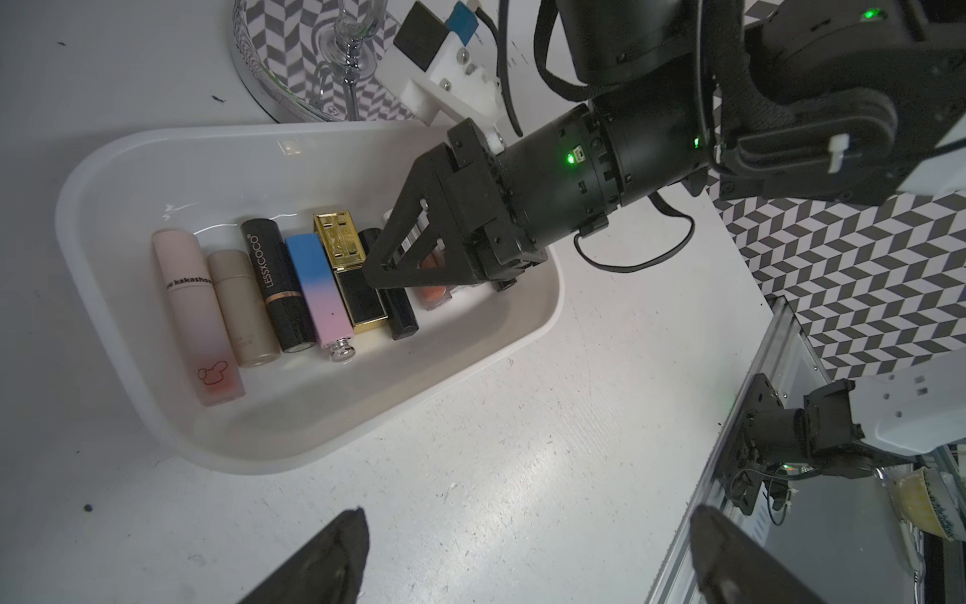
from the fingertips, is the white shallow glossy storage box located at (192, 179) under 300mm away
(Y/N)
Y.
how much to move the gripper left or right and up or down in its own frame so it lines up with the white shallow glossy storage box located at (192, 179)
Left: 177mm; up: 71mm.
